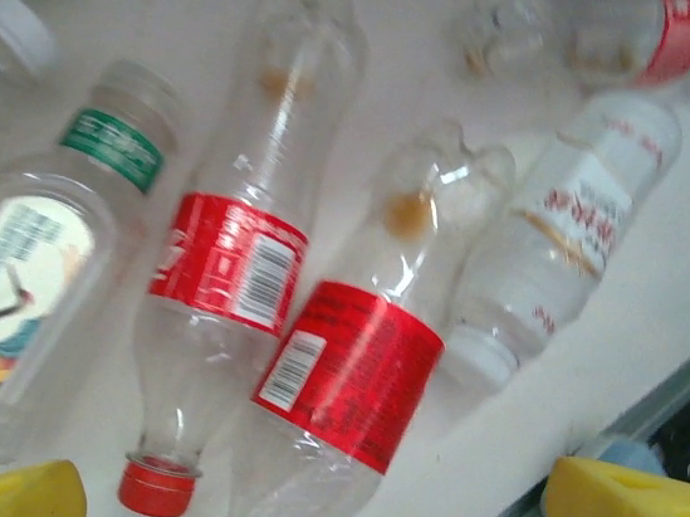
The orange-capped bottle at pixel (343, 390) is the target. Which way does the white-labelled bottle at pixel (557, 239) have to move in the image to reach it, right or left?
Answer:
left
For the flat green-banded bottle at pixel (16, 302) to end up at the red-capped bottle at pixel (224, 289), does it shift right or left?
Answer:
right
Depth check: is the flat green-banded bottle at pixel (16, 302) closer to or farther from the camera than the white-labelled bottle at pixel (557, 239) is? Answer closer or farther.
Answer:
closer
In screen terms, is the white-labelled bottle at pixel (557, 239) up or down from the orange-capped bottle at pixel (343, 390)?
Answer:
up
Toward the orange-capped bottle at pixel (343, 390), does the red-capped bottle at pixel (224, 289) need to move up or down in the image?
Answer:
down
